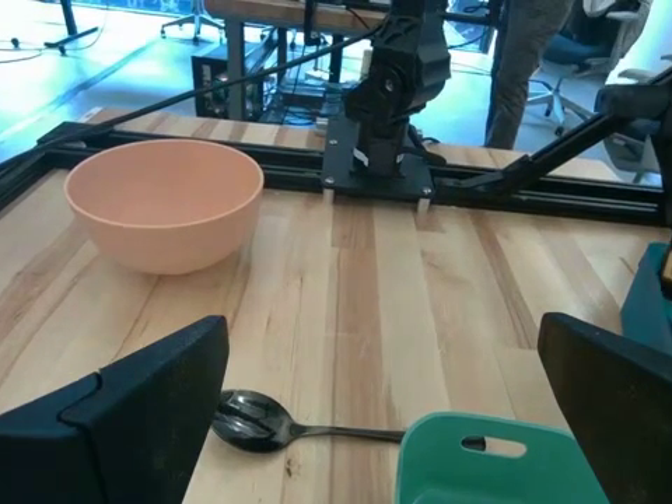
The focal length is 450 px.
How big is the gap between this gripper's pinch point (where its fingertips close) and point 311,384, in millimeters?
211

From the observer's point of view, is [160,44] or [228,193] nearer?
[228,193]

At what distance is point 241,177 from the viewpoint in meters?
0.406

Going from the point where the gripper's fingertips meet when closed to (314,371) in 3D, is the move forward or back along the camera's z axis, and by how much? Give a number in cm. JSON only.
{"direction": "forward", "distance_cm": 20.7}

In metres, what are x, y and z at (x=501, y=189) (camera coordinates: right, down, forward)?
(0.190, -0.071, 0.513)

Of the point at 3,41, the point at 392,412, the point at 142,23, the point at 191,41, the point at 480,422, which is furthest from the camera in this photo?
the point at 142,23

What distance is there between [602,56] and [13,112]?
3810mm

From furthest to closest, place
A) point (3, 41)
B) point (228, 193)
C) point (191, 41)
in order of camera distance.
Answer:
1. point (191, 41)
2. point (3, 41)
3. point (228, 193)

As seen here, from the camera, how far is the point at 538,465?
230 millimetres

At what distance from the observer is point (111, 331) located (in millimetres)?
328

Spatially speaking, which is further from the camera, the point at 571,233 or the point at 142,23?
the point at 142,23

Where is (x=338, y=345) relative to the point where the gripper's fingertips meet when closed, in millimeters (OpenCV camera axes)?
(-12, 49, 228)

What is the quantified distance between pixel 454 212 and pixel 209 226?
0.961 ft

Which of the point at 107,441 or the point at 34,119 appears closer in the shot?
the point at 107,441

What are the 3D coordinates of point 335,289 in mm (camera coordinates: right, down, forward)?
(0, 32, 389)

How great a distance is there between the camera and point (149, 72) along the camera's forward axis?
3.460m

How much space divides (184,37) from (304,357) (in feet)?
15.177

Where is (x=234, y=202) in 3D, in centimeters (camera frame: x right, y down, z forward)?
(-9.2, -4.5, 41.6)

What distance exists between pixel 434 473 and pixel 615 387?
7.22 inches

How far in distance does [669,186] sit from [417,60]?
0.771 feet

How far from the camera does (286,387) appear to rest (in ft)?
0.993

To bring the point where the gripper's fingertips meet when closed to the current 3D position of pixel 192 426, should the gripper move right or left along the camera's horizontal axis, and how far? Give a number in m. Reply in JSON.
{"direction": "left", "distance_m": 0.041}

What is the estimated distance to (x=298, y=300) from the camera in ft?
1.226

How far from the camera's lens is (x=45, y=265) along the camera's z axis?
0.379 meters

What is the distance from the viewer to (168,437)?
0.078 meters

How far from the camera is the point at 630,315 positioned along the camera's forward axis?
1.158ft

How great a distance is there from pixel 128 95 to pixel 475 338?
3.236 meters
